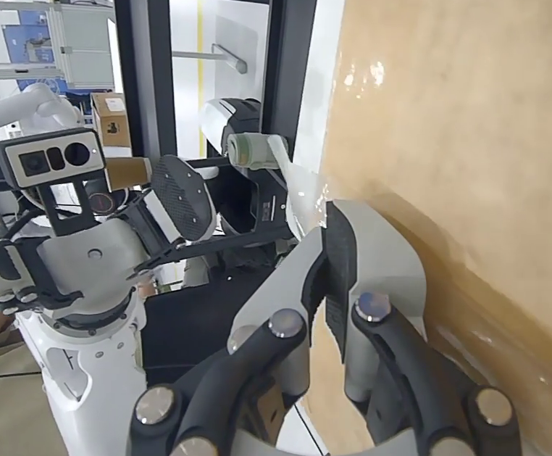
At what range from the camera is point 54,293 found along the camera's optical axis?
23.7cm

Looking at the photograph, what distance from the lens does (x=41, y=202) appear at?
0.920 ft

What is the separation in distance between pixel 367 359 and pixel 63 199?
0.286m

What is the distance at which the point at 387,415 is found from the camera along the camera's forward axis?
0.078m

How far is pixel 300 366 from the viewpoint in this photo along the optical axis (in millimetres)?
87

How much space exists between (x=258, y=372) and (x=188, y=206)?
177mm

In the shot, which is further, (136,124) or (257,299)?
(136,124)

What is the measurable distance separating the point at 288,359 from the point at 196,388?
20mm

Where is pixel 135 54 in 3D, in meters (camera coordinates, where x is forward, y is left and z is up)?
(0.580, 0.223, 0.269)

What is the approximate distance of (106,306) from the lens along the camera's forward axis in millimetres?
285

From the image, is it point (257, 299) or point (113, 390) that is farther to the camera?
point (113, 390)

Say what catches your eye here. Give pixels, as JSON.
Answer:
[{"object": "tape", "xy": [251, 151]}]

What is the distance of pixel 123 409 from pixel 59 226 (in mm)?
215

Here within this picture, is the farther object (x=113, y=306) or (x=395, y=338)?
(x=113, y=306)

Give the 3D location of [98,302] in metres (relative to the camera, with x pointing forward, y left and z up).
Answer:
(0.275, 0.124, -0.054)

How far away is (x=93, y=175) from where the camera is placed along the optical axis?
0.296 m

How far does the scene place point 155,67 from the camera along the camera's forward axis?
1.545 ft

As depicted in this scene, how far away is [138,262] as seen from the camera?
0.268 m
